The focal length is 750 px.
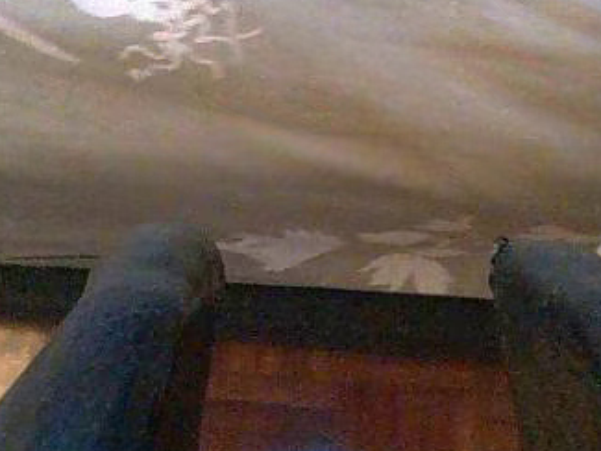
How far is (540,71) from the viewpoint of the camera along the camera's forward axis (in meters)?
0.229

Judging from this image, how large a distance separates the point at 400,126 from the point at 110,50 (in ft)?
0.335

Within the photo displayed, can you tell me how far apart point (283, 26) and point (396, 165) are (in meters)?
0.069

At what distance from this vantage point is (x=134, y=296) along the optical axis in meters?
0.073

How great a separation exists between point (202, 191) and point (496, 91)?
0.133m

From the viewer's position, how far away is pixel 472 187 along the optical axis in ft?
0.933

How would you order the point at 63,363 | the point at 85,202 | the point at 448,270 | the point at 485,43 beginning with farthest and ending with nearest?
the point at 448,270, the point at 85,202, the point at 485,43, the point at 63,363

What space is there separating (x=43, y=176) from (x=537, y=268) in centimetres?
25.8

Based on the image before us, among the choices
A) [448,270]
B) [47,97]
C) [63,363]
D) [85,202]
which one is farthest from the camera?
[448,270]

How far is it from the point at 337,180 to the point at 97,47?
10.2 centimetres

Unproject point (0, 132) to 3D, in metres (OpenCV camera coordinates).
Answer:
(-0.113, -0.035, 0.283)

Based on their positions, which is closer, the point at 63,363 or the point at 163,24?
the point at 63,363

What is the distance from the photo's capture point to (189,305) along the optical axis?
0.249 ft

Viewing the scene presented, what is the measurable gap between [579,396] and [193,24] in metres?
0.201

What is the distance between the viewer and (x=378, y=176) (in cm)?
28.5

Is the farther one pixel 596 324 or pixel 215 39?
pixel 215 39

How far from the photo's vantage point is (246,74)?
0.820 feet

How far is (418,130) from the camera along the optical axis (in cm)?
25.2

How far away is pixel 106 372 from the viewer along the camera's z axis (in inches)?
2.53

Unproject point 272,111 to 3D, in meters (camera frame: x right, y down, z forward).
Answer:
(-0.010, -0.039, 0.258)

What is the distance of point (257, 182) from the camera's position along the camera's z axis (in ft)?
0.983

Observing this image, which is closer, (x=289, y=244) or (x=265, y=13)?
(x=265, y=13)

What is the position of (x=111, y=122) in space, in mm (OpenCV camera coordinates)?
(-68, -37, 272)
